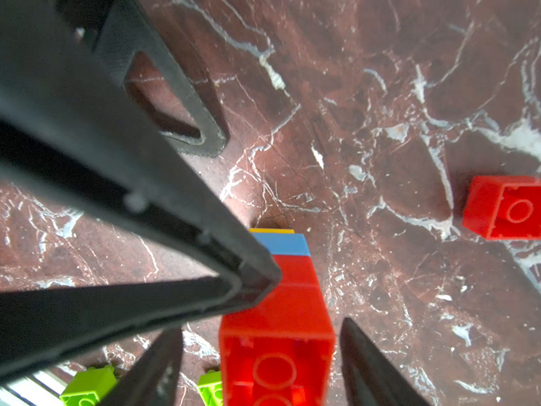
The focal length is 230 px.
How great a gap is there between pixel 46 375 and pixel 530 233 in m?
0.39

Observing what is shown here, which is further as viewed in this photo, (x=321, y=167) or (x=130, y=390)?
(x=321, y=167)

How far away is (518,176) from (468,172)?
0.02 m

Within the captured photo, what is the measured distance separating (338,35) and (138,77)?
0.387 feet

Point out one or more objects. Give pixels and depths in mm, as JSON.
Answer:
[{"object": "top red brick", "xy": [275, 333], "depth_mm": 65}, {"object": "loose red brick", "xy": [512, 209], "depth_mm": 137}]

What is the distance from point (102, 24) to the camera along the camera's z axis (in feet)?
0.32

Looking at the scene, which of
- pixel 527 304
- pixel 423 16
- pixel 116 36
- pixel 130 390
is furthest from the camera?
pixel 527 304

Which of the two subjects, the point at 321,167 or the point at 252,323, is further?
the point at 321,167

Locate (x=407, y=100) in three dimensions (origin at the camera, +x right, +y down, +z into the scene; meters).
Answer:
(0.081, -0.057, 0.138)

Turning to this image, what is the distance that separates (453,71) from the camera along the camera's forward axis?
0.13 m

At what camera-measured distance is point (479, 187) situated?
5.65 inches

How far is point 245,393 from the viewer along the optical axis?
3.09 inches

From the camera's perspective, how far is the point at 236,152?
0.14 m

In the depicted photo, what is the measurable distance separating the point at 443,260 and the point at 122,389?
7.83 inches

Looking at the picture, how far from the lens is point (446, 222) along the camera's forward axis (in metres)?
0.16

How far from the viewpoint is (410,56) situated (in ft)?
0.43

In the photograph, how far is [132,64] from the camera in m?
0.13

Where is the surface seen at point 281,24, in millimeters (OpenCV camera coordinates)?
(6, -92, 125)
